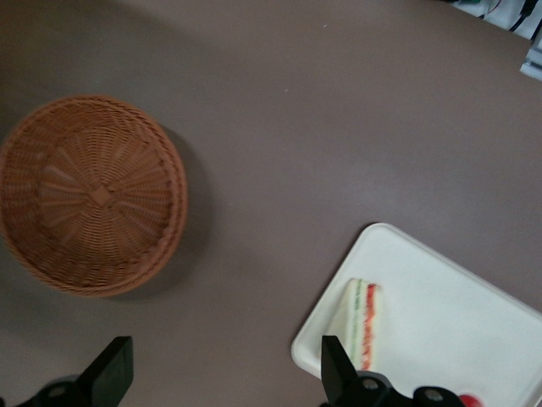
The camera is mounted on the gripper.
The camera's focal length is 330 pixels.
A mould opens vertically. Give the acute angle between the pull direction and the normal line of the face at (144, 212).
1°.
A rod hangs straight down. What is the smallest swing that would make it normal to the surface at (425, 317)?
0°.
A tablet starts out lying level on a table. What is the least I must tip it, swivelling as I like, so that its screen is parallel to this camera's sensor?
4°.
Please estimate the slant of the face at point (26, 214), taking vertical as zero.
39°.
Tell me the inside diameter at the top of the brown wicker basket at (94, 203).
27.0 cm.
